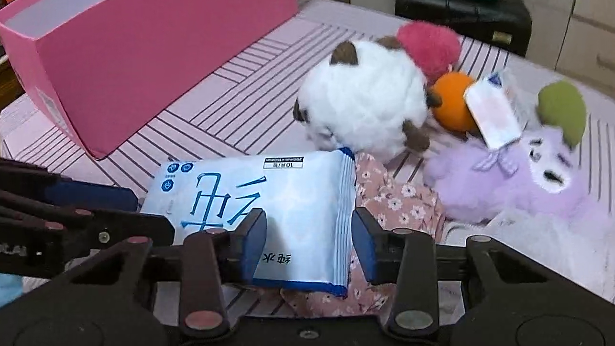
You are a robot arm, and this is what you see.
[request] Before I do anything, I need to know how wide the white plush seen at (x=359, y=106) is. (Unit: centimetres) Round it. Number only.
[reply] 7
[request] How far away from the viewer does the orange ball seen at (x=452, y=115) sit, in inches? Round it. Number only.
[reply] 9
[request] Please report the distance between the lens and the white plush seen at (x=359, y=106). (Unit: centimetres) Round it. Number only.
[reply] 19
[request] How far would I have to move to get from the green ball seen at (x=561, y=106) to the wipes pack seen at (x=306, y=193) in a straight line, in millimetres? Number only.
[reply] 211
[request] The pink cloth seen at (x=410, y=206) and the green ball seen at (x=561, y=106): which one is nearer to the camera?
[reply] pink cloth
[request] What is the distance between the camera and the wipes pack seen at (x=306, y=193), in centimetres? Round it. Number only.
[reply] 16
